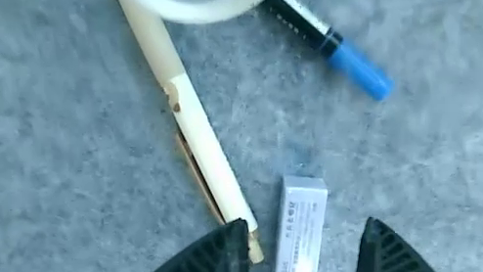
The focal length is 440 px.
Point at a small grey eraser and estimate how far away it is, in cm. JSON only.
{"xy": [298, 256], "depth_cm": 16.8}
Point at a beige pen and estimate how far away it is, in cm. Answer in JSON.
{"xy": [184, 121], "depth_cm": 16.3}
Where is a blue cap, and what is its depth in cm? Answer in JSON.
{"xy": [361, 72], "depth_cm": 16.2}
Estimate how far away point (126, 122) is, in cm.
17.3
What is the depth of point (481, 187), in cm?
17.8
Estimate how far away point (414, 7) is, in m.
0.17
